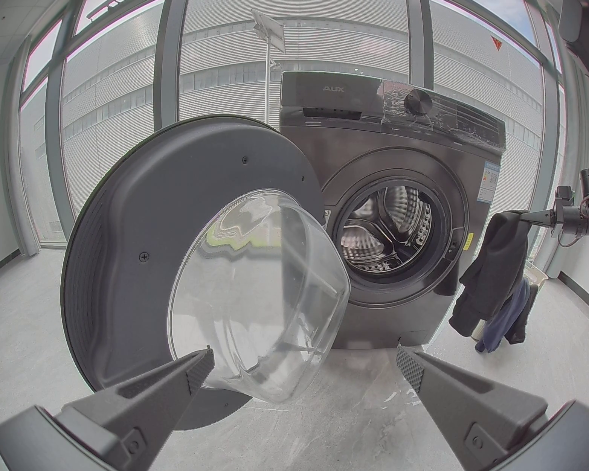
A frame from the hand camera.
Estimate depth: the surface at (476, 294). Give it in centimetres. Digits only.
34.5

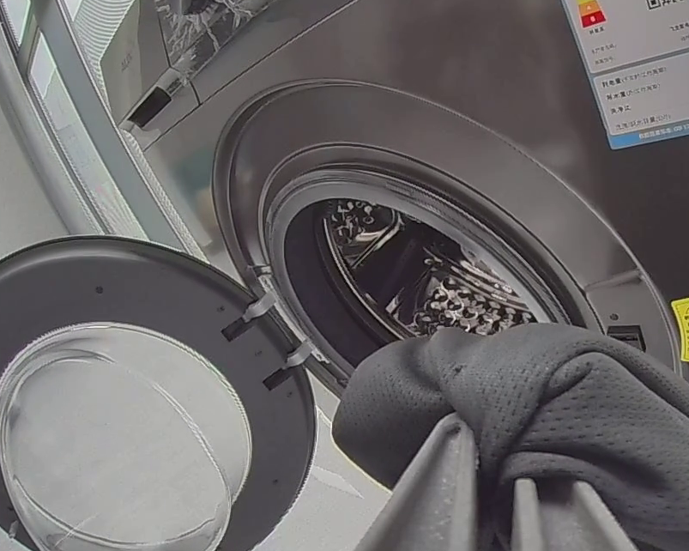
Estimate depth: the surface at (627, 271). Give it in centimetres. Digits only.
21.4

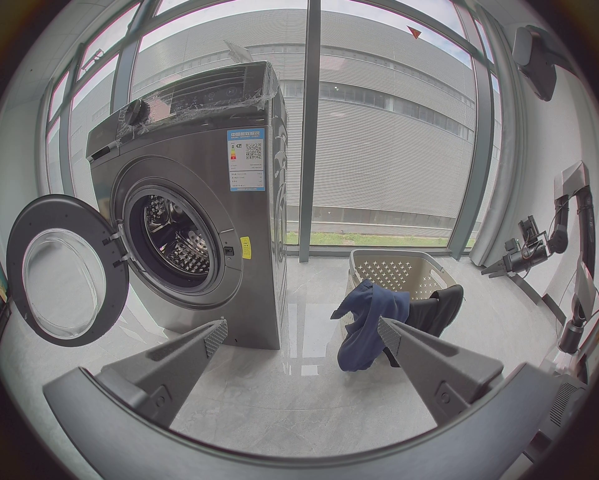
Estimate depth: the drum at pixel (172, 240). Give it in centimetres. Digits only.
56.6

